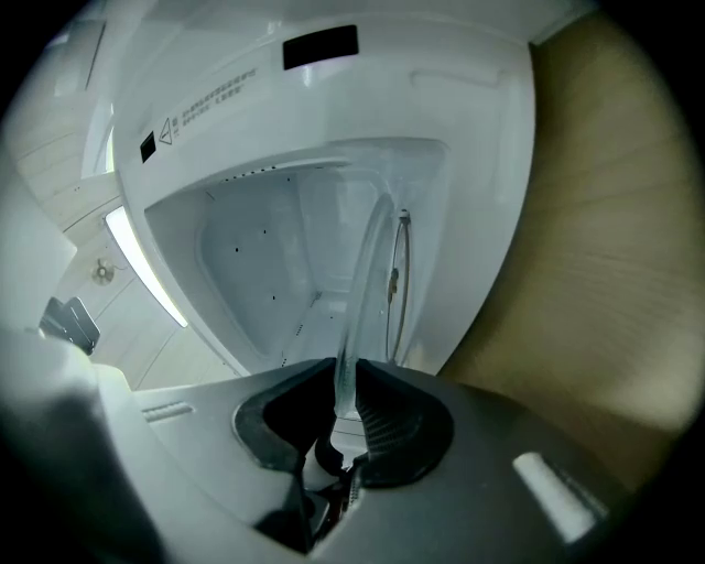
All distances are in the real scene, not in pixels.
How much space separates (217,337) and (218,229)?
0.437 feet

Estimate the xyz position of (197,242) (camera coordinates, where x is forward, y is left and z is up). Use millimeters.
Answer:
(134, 156, 38)

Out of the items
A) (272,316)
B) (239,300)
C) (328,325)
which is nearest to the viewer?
(239,300)

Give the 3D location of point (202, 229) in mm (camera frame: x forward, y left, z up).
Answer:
(139, 156, 54)

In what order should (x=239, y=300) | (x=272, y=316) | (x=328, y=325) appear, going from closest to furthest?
(x=239, y=300), (x=272, y=316), (x=328, y=325)

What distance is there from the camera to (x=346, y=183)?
29.6cm

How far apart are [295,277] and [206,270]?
0.725ft

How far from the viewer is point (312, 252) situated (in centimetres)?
39.6

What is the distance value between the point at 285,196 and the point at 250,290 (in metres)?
0.18

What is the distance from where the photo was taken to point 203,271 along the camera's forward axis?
0.475 ft

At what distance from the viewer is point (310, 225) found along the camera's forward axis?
1.176ft

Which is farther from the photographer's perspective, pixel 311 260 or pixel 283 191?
pixel 311 260

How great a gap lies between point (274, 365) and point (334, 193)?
0.34 m

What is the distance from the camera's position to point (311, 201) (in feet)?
1.07

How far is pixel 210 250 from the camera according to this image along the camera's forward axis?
156 mm

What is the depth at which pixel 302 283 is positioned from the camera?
393 millimetres

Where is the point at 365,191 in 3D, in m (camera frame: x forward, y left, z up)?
(0.297, -0.030, 0.171)

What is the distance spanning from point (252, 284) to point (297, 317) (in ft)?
0.51

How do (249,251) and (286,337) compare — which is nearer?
(249,251)

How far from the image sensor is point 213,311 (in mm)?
163

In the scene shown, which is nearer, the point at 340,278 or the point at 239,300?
the point at 239,300

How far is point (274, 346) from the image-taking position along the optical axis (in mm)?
281

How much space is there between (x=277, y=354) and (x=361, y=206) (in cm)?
33.1
